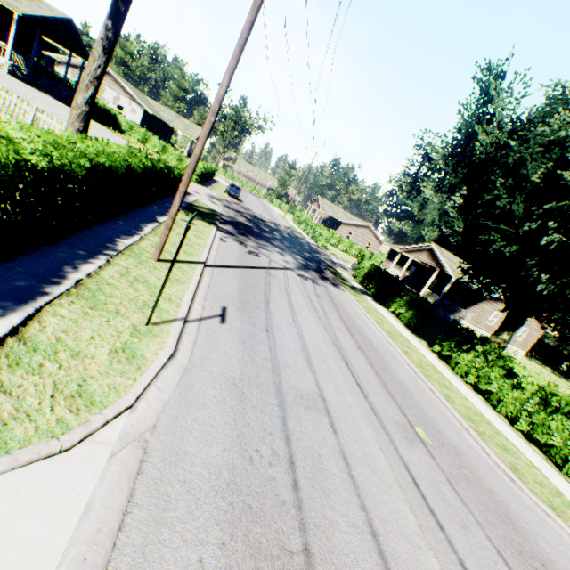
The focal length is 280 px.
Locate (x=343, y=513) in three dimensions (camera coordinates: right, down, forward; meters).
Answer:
(0.82, 3.20, 4.00)

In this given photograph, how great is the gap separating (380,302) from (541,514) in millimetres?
15692

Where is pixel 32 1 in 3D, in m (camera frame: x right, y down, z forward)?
(-20.45, -22.97, 23.08)

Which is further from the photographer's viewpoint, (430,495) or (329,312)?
(329,312)

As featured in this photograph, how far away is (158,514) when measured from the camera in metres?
2.93

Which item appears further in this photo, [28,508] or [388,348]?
[388,348]

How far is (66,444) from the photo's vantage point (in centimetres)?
300

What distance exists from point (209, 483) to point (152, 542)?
2.72 ft

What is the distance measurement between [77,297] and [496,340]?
17.0 m

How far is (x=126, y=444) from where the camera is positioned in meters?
3.38

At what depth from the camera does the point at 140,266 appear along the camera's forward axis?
7.38m

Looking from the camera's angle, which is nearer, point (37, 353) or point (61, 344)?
point (37, 353)

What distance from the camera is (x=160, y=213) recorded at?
1301cm

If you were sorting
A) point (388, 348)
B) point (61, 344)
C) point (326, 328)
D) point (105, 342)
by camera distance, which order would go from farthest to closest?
1. point (388, 348)
2. point (326, 328)
3. point (105, 342)
4. point (61, 344)

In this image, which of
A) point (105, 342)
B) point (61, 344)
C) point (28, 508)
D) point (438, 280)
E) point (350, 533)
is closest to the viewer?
point (28, 508)

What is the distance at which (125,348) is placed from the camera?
4.61m

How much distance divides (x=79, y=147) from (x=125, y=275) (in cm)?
394

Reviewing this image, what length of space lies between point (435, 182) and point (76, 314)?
14122 millimetres

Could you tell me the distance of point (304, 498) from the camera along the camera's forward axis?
391 cm

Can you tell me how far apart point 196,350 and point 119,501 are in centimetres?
293

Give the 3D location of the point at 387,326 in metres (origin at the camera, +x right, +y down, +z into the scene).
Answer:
(5.48, 2.20, 15.17)

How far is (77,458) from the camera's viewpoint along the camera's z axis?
3016 millimetres

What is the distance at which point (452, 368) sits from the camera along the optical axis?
14.5 metres
